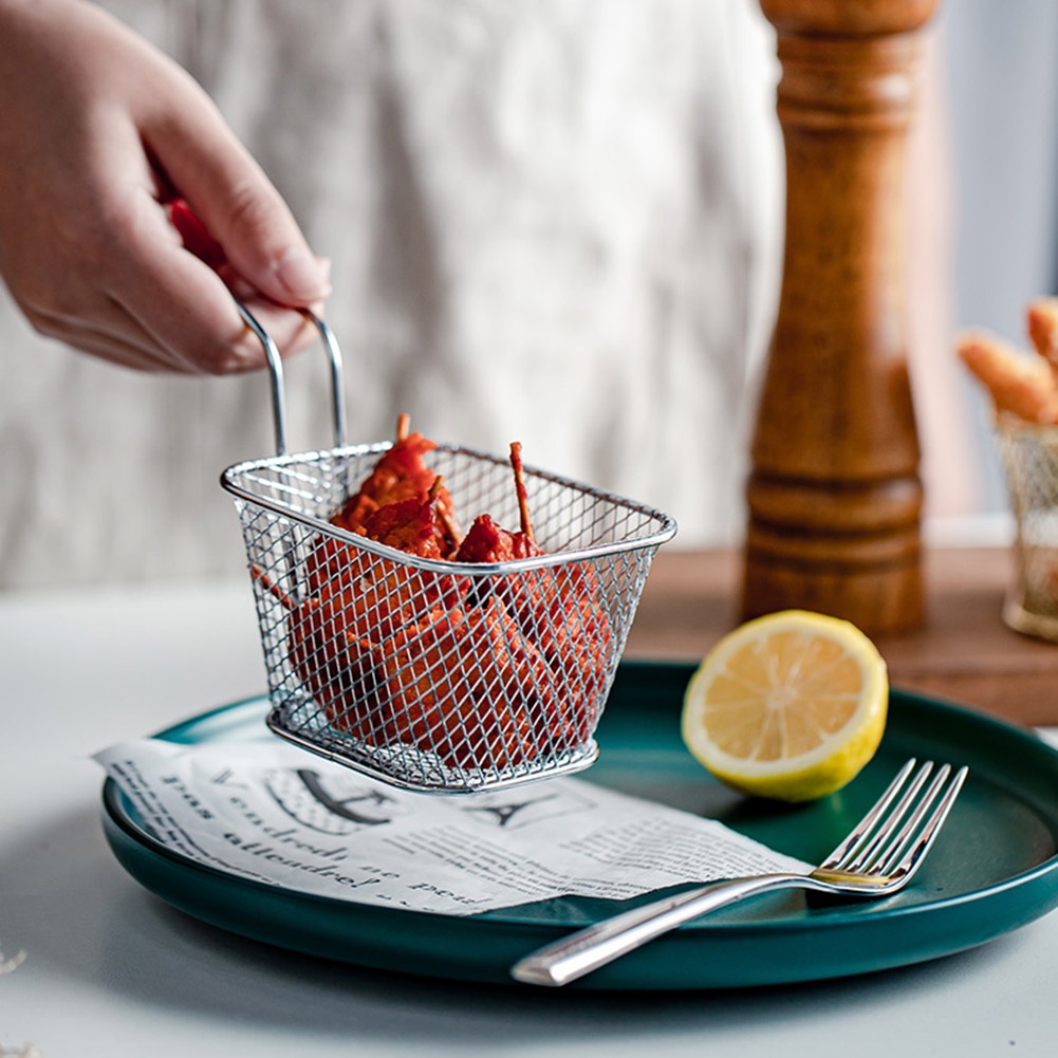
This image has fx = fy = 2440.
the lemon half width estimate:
5.8 centimetres
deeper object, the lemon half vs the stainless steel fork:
the lemon half
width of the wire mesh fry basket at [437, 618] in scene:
10.5 centimetres
